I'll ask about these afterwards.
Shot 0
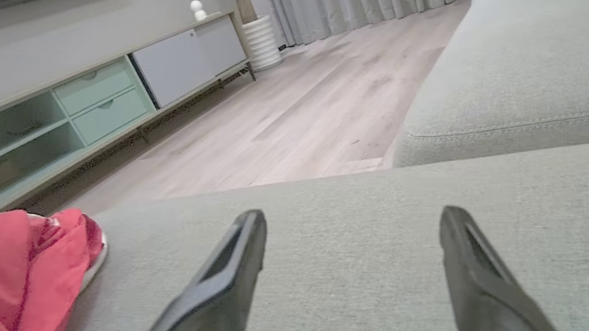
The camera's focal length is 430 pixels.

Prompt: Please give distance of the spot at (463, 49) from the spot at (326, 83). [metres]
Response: 1.69

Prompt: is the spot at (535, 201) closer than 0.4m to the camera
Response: yes

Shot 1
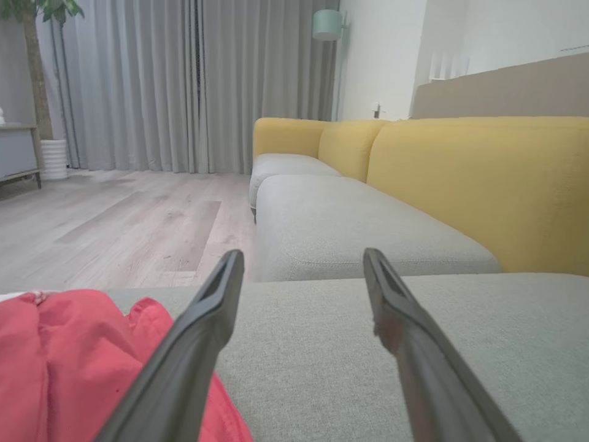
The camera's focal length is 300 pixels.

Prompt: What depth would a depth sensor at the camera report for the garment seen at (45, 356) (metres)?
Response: 0.18

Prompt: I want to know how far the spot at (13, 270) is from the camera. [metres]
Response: 1.16

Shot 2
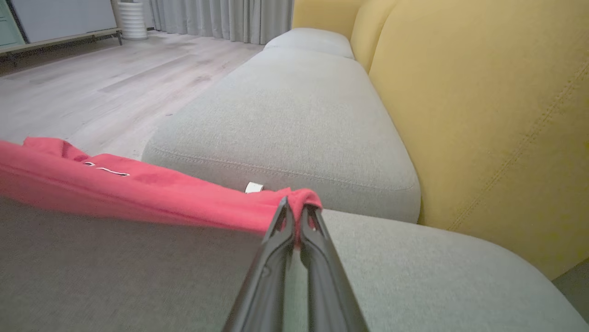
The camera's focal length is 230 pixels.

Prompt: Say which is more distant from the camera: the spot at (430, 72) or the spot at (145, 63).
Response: spot at (145, 63)

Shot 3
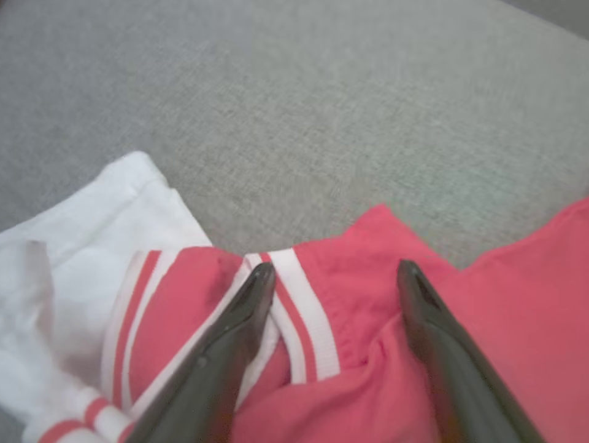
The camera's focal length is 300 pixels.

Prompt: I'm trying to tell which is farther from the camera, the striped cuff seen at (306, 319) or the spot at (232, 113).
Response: spot at (232, 113)

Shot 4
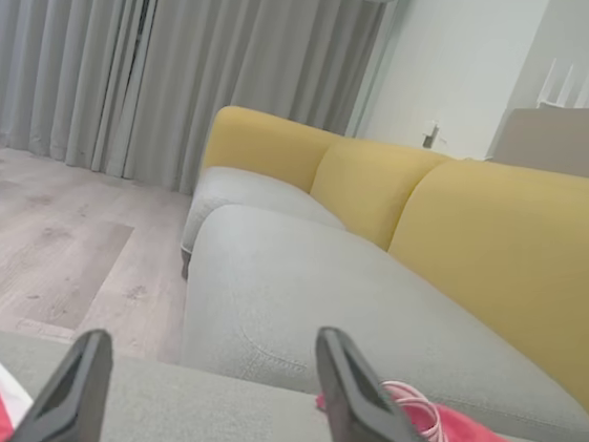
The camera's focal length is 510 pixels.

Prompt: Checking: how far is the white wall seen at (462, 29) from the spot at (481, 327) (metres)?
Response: 1.83

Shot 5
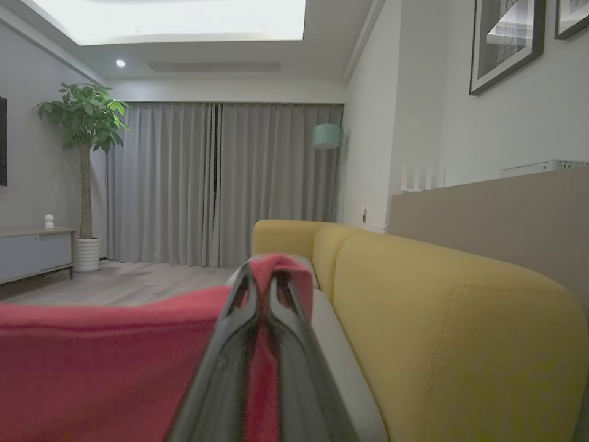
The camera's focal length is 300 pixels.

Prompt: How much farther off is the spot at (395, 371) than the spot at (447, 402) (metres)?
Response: 0.11

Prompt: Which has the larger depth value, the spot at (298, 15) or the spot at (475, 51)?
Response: spot at (298, 15)

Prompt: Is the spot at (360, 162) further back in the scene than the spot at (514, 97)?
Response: yes

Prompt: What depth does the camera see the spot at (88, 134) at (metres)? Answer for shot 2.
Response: 0.99

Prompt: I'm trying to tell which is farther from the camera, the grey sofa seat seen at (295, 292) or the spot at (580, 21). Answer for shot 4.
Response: spot at (580, 21)

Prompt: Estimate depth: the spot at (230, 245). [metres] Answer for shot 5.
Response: 3.74

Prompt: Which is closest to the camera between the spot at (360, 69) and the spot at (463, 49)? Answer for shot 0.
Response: spot at (463, 49)

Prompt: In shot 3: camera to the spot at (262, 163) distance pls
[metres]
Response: 0.14

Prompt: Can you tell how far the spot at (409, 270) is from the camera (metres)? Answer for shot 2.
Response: 0.23

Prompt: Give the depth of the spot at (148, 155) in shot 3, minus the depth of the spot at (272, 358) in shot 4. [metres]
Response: -0.48

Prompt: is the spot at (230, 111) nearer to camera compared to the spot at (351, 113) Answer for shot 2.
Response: yes

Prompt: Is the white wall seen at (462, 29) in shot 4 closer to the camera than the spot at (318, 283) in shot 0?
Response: no

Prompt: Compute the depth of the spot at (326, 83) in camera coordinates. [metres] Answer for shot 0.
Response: 2.38

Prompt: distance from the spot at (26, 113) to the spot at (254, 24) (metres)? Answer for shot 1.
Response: 2.34

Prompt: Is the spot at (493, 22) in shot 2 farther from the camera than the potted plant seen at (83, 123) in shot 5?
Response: no

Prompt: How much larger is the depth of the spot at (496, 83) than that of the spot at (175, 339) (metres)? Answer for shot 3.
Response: 0.06

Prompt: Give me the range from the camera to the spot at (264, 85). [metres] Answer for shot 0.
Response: 2.93

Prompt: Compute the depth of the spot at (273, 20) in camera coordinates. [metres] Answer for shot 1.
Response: 3.28

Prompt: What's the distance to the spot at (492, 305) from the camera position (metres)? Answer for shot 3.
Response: 0.10

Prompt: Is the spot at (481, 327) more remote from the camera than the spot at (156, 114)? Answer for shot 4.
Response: no

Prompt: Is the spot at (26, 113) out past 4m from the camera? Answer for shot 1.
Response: no

